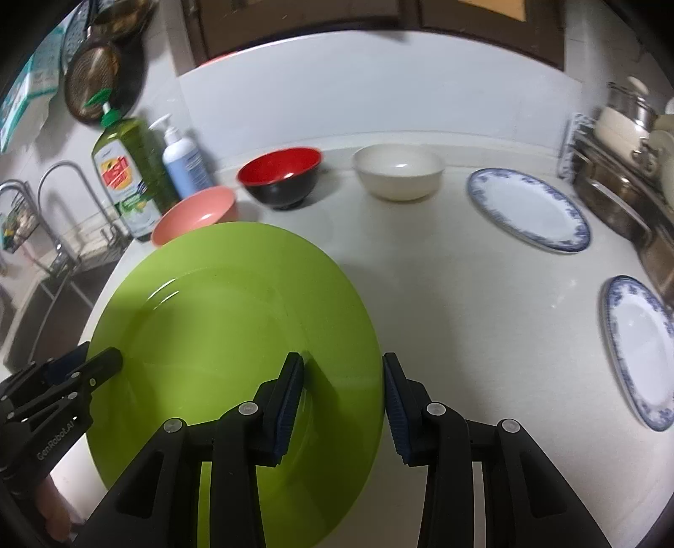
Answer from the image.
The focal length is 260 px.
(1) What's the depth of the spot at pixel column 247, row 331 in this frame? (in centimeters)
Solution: Approximately 14.2 cm
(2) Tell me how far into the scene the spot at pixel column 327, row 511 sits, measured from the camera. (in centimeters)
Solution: Approximately 7.9 cm
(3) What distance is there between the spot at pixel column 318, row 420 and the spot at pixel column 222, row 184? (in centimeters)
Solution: Approximately 44.5 cm
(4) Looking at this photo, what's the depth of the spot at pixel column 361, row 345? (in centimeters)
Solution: Approximately 11.5 cm
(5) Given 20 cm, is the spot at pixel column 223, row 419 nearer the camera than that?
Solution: Yes
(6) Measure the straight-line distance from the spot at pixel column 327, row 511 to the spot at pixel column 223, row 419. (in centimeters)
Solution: Approximately 6.1 cm
